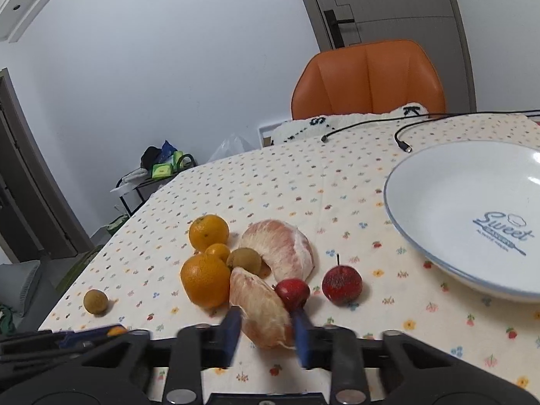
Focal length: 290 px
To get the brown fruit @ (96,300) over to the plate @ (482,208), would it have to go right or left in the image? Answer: Right
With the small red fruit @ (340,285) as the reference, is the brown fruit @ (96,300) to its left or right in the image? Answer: Left
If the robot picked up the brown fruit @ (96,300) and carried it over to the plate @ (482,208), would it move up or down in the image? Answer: Up
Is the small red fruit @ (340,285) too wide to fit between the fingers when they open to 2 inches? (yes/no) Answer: No
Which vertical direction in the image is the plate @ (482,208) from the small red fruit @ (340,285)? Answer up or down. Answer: Up
